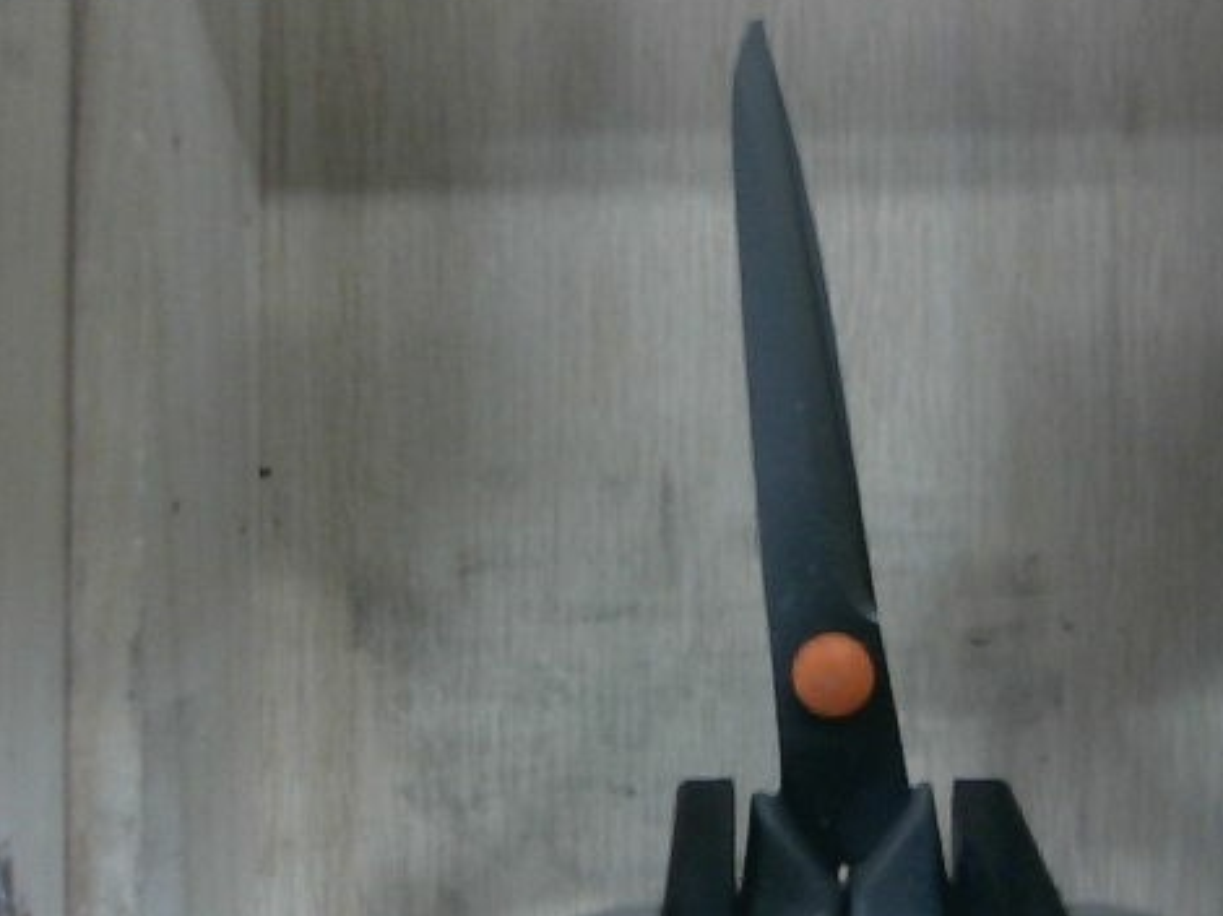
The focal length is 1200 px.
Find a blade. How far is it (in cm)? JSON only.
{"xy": [841, 763], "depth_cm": 14.7}
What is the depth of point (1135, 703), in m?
0.193
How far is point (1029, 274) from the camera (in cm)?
19.4
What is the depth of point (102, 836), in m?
0.155
